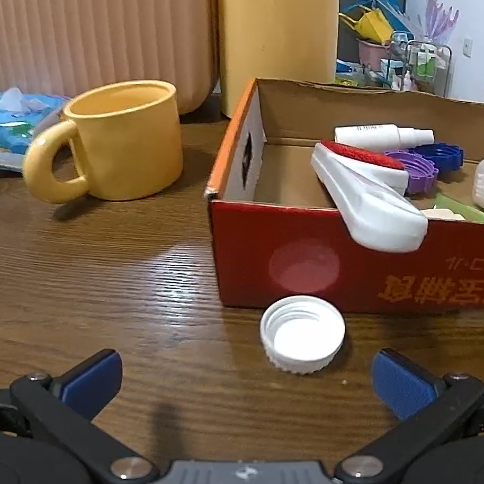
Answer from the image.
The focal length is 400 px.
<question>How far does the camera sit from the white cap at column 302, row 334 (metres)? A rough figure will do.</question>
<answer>0.19 m</answer>
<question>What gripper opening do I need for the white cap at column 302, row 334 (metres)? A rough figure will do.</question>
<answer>0.04 m</answer>
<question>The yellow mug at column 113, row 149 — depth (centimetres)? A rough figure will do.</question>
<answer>28 cm</answer>
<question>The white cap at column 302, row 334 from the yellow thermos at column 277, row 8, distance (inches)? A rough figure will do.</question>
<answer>13 in</answer>
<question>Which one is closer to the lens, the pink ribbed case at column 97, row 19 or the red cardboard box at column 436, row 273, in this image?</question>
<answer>the red cardboard box</answer>
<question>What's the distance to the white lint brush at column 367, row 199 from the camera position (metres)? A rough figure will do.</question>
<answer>0.12 m</answer>
